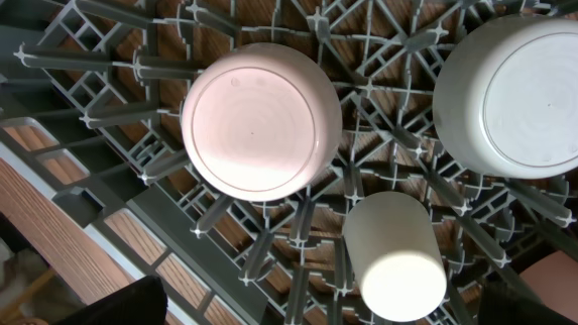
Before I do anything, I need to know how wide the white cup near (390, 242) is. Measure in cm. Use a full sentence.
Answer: From the image, the width of the white cup near (390, 242) is estimated at 6.0 cm.
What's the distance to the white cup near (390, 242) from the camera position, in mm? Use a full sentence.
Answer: The distance from the camera to the white cup near (390, 242) is 216 mm.
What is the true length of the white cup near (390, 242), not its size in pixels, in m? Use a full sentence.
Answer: The true length of the white cup near (390, 242), not its pixel size, is 0.099 m.
